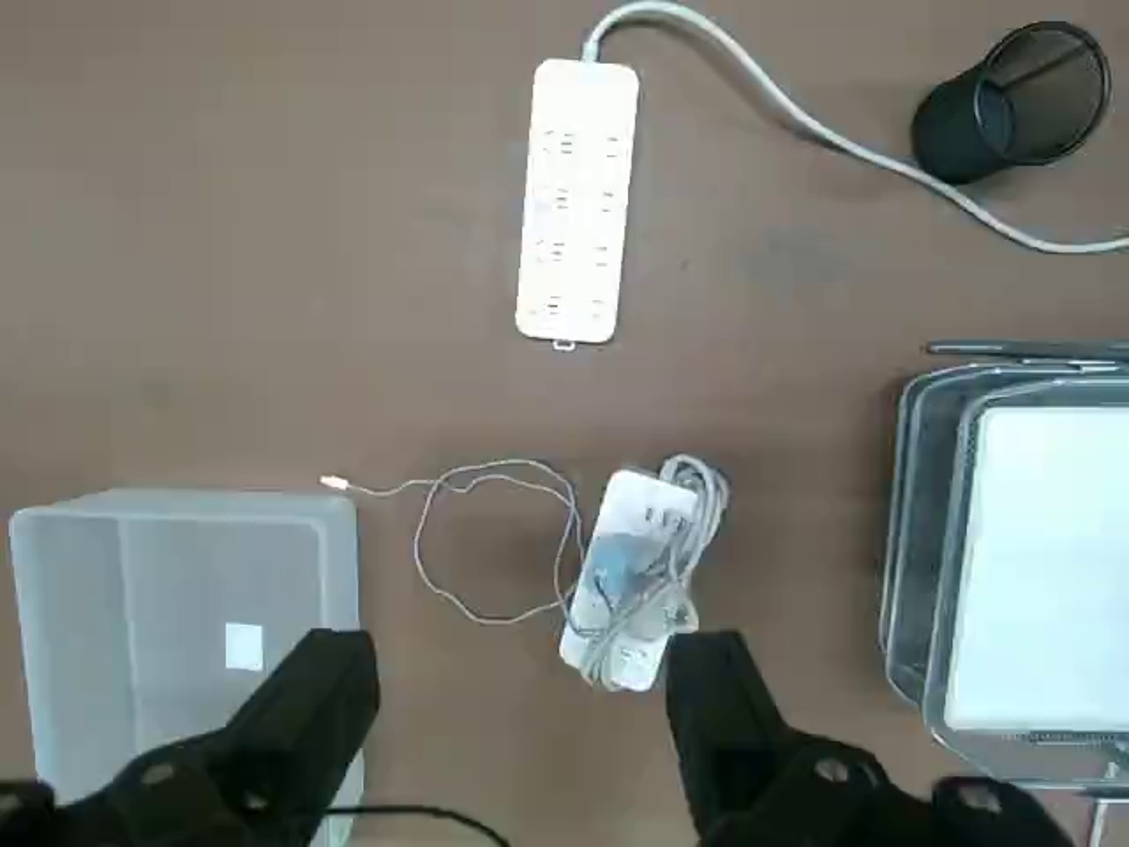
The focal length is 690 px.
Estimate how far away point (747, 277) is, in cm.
56.5
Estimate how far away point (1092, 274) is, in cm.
55.7
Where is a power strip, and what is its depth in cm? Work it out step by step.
Location: (586, 101)
Endpoints: (523, 201), (627, 209)
Size in the image = sqrt((627 - 523)**2 + (209 - 201)**2) = 104 px
True size ~ 8.2 cm
Depth = focal length * true size / size in the image = 690 * 8.2 / 104 = 54.4 cm
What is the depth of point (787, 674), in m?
0.628
